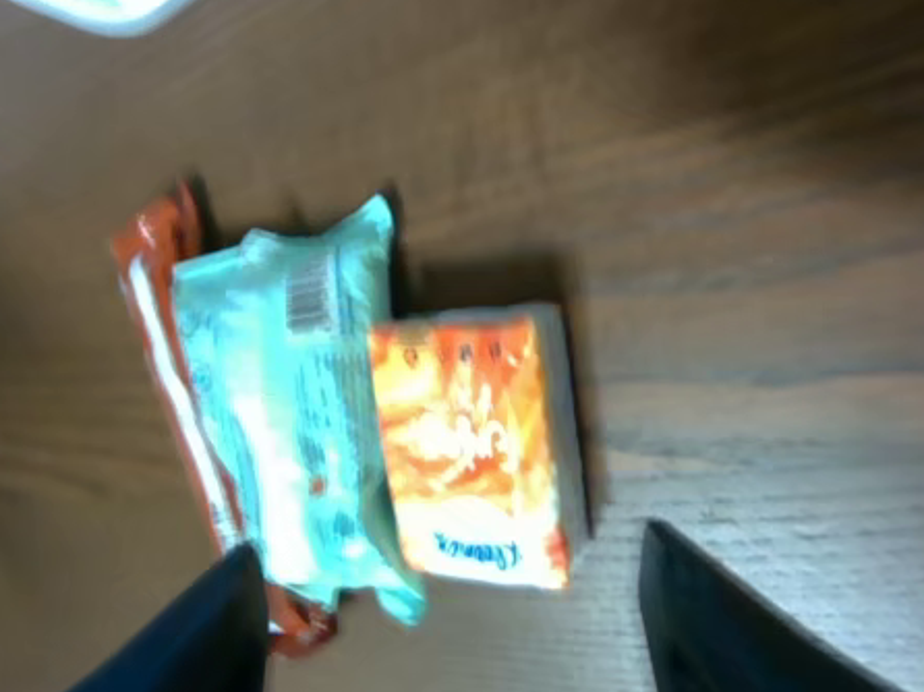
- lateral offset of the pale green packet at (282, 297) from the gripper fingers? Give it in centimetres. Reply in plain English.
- Centering the tool tip on the pale green packet at (282, 297) calls for a sideways translation of 4.7 cm to the left.
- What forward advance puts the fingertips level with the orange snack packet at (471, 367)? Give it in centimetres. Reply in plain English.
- The approach depth from the fingertips to the orange snack packet at (471, 367) is about 8.6 cm.
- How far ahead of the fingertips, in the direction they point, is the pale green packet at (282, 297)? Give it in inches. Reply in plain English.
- Counting only the direction the gripper points, the pale green packet at (282, 297) is ahead of the jaw tips by 4.8 in.
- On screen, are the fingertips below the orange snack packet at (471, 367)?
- Yes.
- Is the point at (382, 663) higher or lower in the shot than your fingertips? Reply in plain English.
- In the shot, the point at (382, 663) appears lower than the fingertips.
